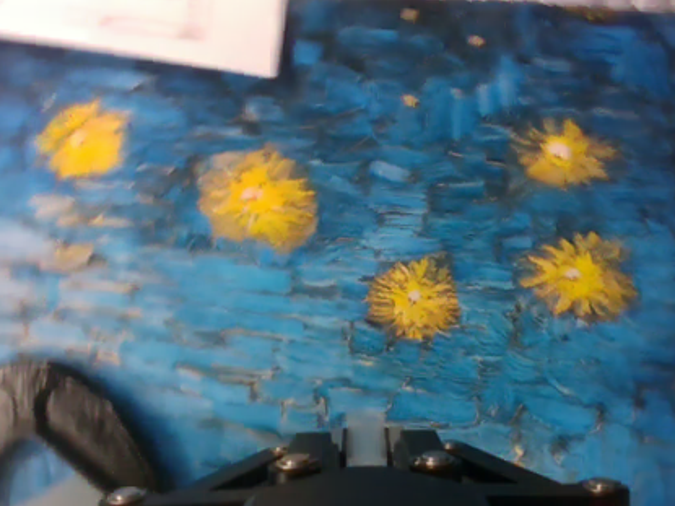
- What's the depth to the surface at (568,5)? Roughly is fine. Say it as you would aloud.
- forty-one centimetres
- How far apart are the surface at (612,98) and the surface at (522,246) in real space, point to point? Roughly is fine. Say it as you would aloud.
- ten centimetres
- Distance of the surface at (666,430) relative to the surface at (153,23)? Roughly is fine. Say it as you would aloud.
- thirty-seven centimetres
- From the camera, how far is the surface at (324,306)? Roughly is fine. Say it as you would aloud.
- forty-two centimetres
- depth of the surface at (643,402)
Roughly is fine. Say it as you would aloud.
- forty centimetres
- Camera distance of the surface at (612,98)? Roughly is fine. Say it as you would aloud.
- forty-one centimetres
